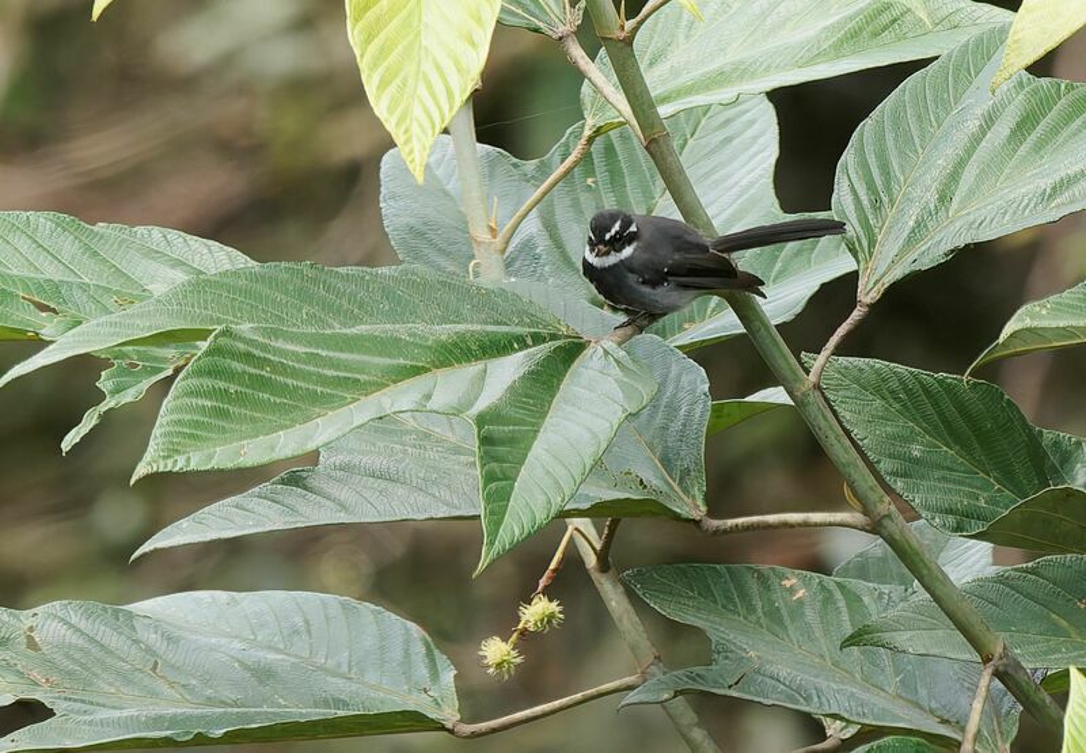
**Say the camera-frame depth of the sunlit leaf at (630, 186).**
46.2 inches

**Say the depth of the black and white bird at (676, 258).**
47.0 inches

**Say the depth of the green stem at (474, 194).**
42.3 inches

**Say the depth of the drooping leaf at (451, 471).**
38.7 inches

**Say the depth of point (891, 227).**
38.6 inches

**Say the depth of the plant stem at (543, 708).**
38.1 inches

